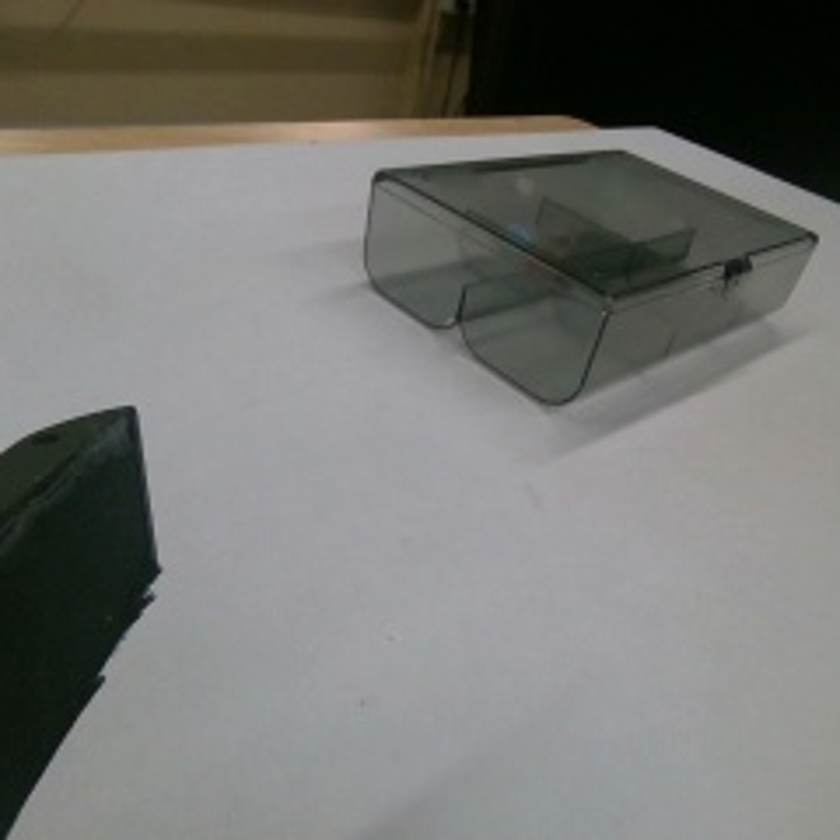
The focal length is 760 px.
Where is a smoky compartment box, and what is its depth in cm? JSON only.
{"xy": [600, 274], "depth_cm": 26.2}
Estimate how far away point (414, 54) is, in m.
1.830
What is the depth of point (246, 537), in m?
0.200
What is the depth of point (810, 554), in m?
0.241
